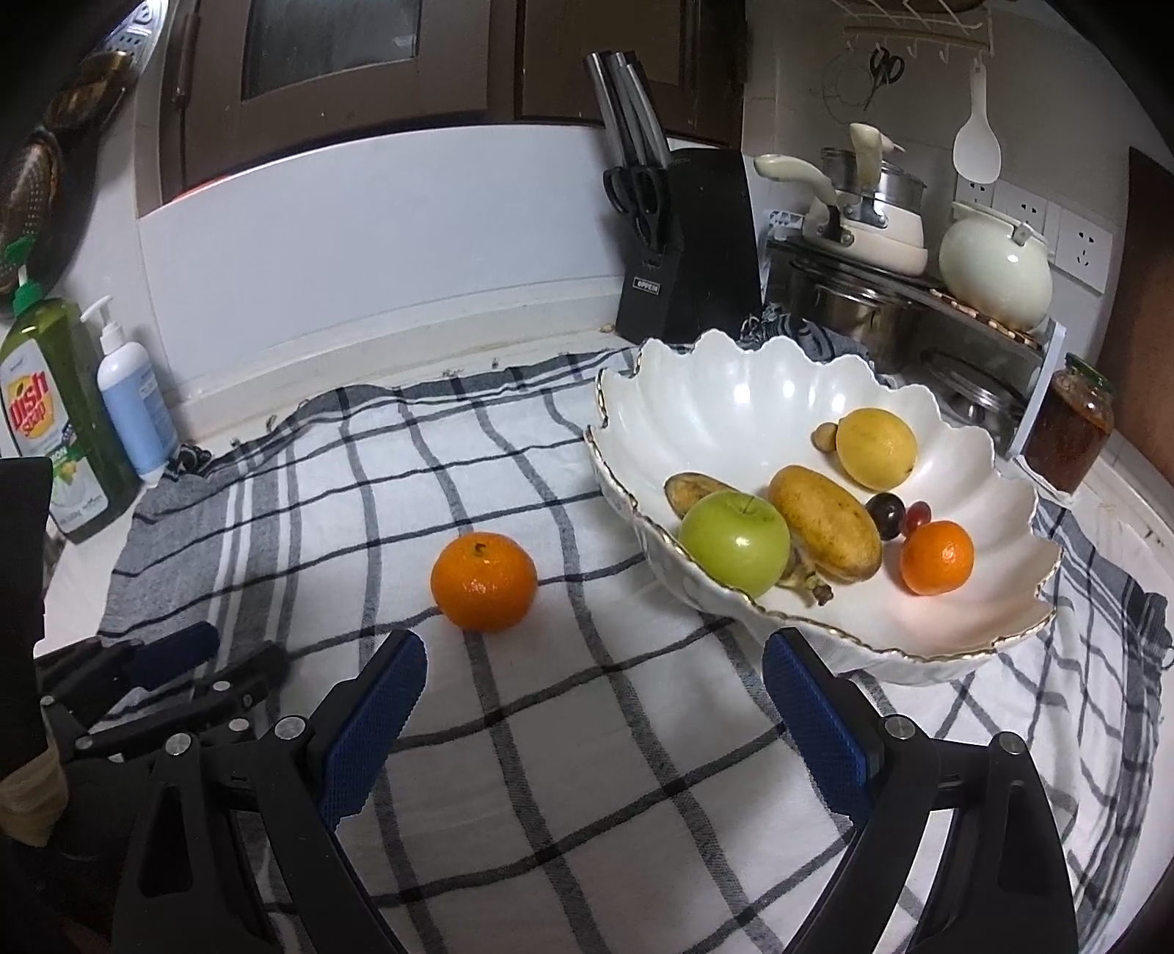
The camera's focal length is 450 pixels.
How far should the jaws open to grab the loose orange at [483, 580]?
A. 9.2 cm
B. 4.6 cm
B
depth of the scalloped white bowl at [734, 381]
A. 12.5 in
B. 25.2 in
A
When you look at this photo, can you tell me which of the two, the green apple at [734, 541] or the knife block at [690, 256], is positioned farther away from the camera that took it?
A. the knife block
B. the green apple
A
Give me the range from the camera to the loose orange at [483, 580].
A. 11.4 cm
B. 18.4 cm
B
